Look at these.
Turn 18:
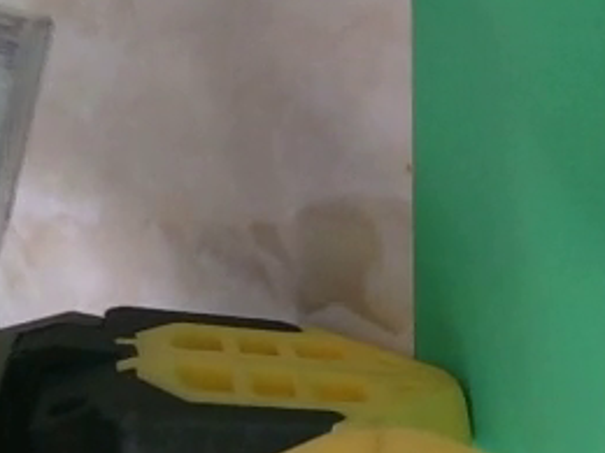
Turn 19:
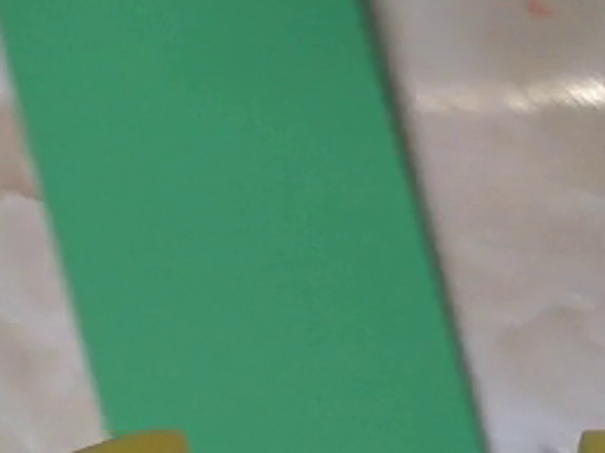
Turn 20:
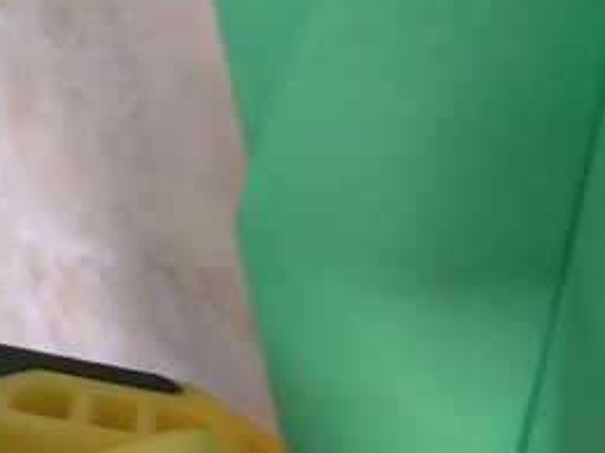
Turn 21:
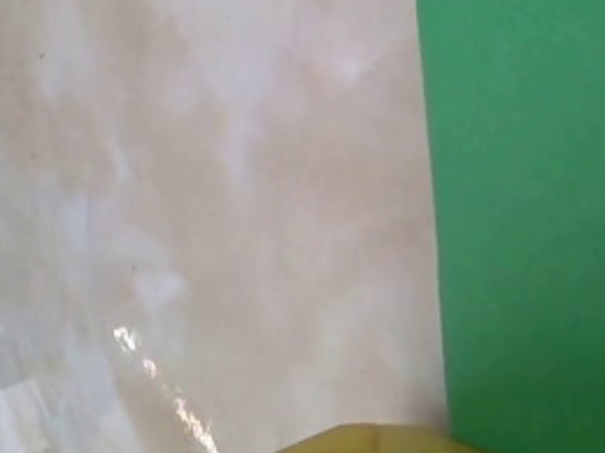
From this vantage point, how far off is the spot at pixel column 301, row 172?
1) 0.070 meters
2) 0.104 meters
2
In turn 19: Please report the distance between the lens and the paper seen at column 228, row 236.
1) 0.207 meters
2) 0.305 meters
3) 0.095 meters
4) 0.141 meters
1
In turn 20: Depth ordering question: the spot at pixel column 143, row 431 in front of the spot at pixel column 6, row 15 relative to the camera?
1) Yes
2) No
1
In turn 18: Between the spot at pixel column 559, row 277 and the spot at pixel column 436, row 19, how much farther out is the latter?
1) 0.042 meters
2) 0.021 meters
2
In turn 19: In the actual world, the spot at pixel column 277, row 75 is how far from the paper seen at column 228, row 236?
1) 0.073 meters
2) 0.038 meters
2
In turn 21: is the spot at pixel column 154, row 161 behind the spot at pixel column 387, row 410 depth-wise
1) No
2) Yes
2
